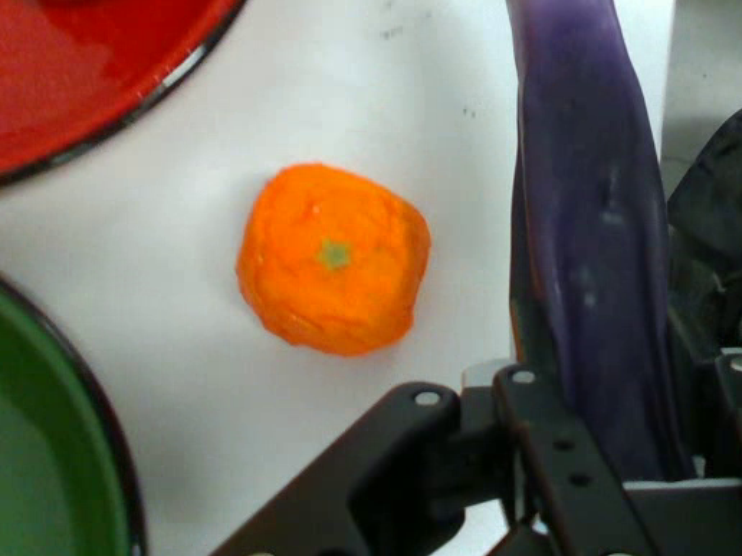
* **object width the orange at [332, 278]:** 5.6 cm
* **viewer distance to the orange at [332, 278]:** 25.8 cm
